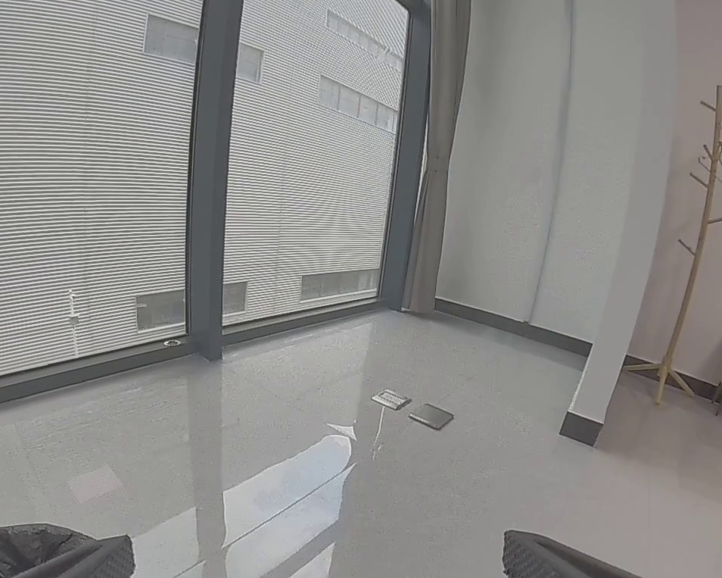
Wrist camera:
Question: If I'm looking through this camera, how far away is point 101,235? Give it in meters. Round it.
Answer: I'd estimate 1.2 metres.

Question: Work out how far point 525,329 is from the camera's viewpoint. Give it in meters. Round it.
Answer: Around 2.5 metres.

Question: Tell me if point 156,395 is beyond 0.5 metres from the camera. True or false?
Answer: True.

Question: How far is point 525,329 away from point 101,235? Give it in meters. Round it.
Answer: Just about 2.4 metres.

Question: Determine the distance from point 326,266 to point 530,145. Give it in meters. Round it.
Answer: About 1.5 metres apart.

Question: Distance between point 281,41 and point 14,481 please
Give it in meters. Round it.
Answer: About 1.9 metres.

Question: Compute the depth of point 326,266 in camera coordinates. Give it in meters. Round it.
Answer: That's 2.3 metres.

